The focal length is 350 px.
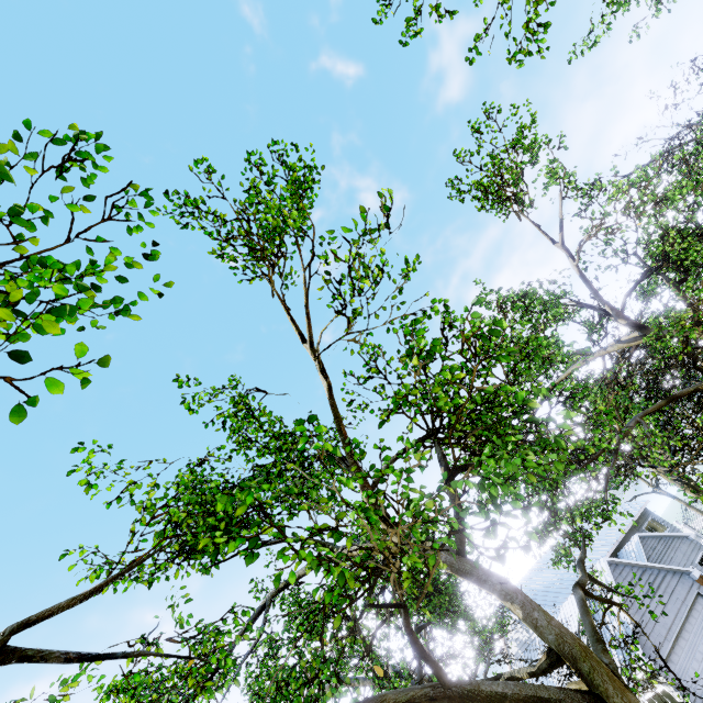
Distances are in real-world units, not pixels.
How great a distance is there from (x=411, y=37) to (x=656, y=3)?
10.9 meters

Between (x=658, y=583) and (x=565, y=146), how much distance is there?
73.4 feet

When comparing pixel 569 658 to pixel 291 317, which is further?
pixel 291 317

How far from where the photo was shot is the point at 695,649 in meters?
16.4

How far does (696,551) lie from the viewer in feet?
81.9

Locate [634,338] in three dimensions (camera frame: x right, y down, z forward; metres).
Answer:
(10.45, -0.47, 12.99)

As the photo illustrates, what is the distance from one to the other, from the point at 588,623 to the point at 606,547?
94.6 ft

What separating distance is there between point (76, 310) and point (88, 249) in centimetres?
236

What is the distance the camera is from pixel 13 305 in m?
3.24

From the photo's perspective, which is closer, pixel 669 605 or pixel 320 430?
pixel 320 430

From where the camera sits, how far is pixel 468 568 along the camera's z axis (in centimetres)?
623

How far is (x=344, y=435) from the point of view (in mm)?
7945

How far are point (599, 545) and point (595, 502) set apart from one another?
25072 mm

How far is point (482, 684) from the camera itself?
198 inches

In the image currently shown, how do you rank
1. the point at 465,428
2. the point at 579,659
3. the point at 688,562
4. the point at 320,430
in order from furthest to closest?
1. the point at 688,562
2. the point at 465,428
3. the point at 579,659
4. the point at 320,430

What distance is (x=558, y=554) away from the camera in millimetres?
11281

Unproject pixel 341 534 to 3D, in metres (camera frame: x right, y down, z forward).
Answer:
(-0.12, 2.12, 4.07)

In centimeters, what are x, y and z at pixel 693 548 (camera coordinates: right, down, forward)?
(2450, 1412, 2517)

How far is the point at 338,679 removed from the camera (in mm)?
6332

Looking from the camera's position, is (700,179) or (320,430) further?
(700,179)

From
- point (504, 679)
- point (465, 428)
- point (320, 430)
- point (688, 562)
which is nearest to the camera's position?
point (320, 430)

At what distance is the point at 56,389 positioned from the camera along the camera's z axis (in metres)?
2.16

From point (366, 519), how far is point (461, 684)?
2917 mm
